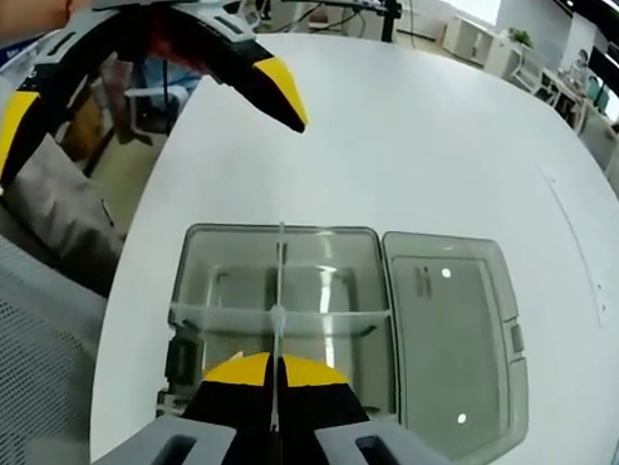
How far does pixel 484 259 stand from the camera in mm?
175

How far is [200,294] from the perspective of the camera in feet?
0.516

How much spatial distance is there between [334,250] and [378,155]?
149mm

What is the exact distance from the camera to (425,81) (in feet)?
1.366

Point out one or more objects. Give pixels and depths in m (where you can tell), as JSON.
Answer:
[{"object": "box", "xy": [226, 275], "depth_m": 0.179}, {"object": "thin clear divider", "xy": [271, 267]}]

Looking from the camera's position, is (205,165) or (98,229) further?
(98,229)

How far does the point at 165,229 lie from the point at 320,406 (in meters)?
0.187

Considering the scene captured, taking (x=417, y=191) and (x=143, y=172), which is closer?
(x=417, y=191)

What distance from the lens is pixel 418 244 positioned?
168 millimetres

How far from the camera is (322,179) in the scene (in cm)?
23.9

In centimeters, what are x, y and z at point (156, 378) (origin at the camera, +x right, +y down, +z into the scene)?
(-9.7, 9.6, 13.3)

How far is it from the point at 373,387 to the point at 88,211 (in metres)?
0.376

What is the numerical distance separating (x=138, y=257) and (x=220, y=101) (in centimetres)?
23.8

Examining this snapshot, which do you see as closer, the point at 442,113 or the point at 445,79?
the point at 442,113

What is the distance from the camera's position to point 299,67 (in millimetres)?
389

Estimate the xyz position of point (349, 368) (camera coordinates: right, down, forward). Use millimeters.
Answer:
(27, 85, 152)

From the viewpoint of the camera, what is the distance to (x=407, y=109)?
33.3cm

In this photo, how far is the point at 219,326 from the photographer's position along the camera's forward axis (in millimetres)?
143
